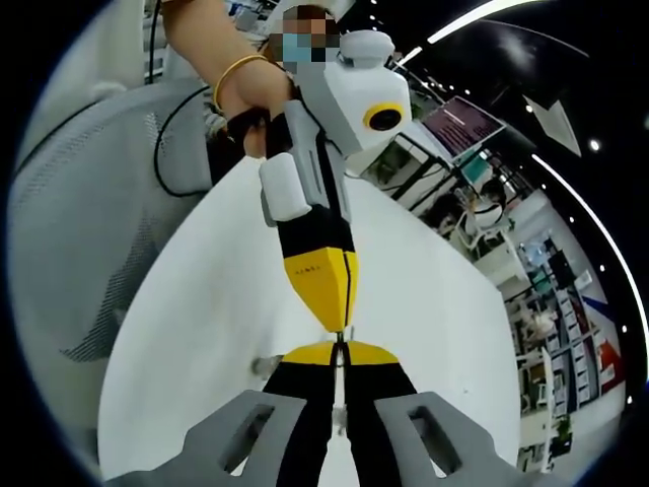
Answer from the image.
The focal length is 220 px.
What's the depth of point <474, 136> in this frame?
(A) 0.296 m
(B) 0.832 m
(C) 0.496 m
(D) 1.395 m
C
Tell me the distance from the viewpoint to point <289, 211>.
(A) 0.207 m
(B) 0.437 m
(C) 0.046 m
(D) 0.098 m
D
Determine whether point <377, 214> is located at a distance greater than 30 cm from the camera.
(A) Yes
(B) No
A
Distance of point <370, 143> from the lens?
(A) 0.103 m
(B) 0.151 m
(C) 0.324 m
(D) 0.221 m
B
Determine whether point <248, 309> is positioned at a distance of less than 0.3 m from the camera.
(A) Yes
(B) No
A
